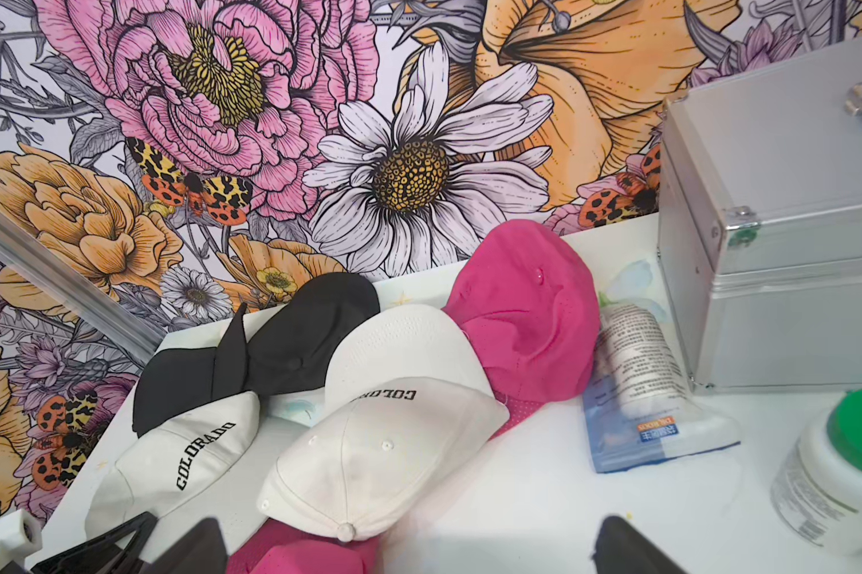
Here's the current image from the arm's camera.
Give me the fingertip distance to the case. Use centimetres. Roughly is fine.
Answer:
It measures 25 cm.
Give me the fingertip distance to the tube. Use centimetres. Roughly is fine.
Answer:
It measures 27 cm.
